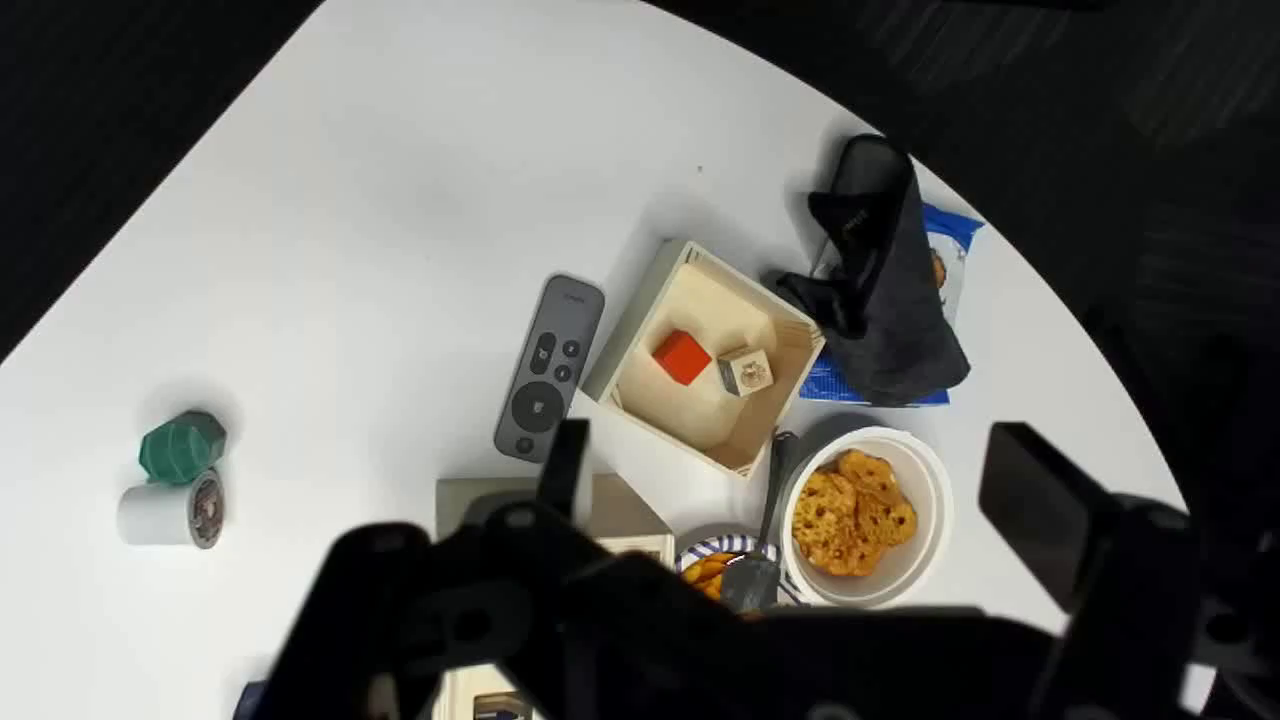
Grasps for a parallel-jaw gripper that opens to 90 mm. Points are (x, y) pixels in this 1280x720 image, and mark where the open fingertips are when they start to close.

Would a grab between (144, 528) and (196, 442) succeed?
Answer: No

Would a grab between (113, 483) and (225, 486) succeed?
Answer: Yes

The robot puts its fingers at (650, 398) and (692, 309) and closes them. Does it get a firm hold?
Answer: Yes

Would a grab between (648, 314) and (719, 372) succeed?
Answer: No

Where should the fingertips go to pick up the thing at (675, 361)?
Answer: [[652, 379], [697, 332]]

